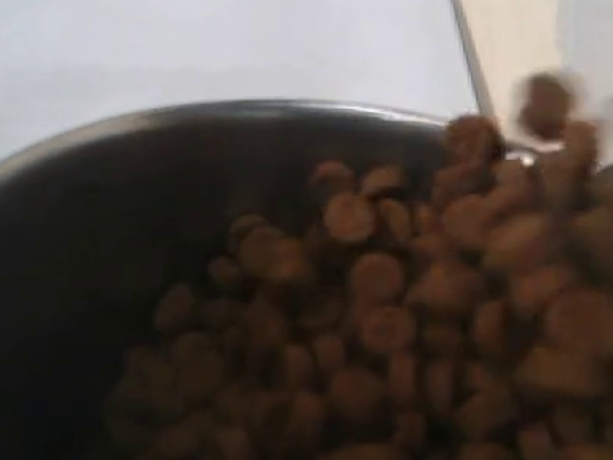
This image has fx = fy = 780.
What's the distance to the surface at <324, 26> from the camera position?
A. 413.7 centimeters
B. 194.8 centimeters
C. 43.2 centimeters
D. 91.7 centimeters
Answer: C
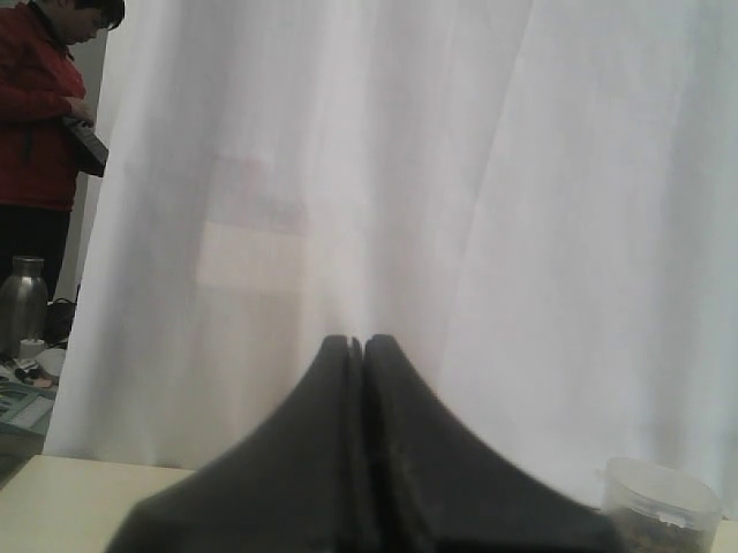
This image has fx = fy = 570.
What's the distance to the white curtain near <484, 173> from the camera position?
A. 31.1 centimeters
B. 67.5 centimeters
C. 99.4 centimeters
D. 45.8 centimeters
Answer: B
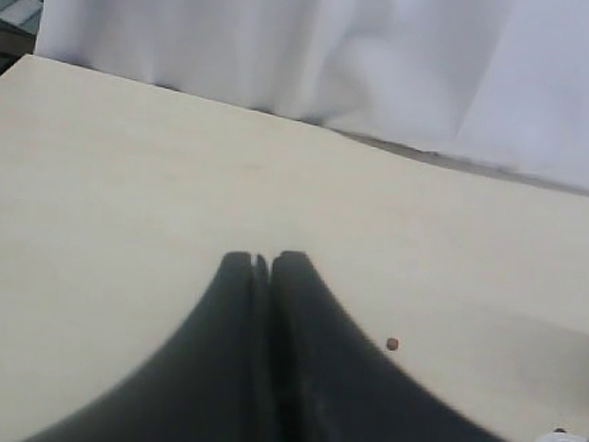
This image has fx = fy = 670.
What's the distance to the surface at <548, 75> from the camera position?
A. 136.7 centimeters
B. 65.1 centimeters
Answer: B
